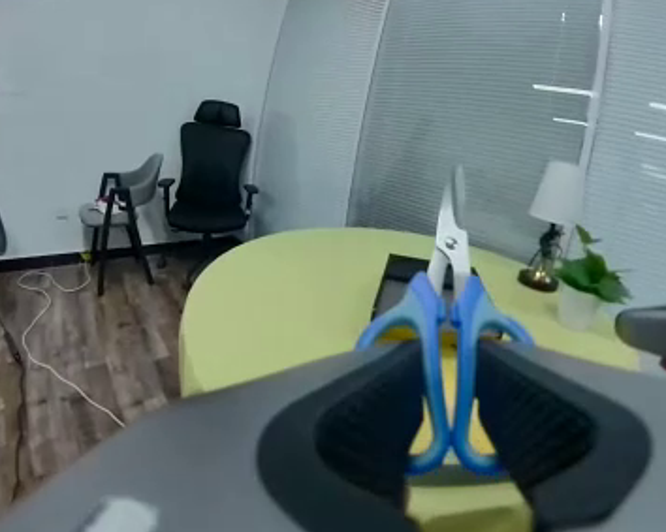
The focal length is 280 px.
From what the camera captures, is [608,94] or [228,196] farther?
[228,196]

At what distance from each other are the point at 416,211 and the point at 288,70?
4.694 ft

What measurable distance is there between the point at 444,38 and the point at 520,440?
1415 millimetres

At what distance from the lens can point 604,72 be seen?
0.505 metres

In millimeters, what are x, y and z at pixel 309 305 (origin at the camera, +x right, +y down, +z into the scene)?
(-45, 74, 564)

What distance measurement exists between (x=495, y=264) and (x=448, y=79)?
819 millimetres

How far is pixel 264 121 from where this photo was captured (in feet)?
6.746

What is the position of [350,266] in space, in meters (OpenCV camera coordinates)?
(0.044, 0.001, 0.749)

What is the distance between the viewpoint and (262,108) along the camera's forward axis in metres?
2.053

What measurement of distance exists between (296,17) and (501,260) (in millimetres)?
2141

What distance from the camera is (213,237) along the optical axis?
247.0 centimetres

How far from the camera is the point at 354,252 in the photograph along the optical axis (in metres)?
0.839

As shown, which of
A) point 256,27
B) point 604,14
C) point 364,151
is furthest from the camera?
point 256,27

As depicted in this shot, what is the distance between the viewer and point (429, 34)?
0.974 m

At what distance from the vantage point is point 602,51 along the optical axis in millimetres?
480

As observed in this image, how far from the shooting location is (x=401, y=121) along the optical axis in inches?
46.62

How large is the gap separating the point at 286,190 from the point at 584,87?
178.4 cm

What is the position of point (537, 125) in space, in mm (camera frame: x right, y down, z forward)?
(715, -501, 750)

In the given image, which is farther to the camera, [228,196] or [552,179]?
[228,196]

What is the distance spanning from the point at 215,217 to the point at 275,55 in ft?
4.149

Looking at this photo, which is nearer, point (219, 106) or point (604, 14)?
point (604, 14)

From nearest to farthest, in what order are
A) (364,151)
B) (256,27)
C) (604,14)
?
(604,14)
(364,151)
(256,27)

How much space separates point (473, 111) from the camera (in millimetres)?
923
